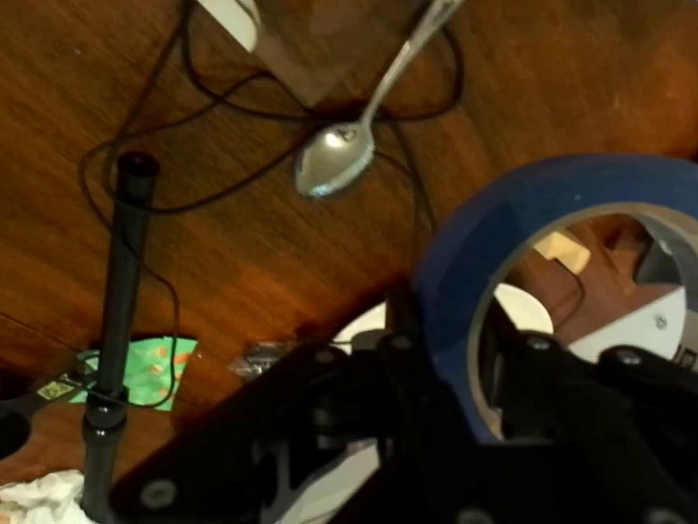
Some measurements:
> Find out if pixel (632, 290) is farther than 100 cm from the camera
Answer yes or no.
No.
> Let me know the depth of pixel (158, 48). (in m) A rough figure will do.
0.28 m.
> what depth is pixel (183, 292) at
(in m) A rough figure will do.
0.40 m.
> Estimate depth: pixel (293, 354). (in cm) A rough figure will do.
12 cm.
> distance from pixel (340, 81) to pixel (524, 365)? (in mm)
235 mm.
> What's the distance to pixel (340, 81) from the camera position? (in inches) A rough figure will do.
12 in.
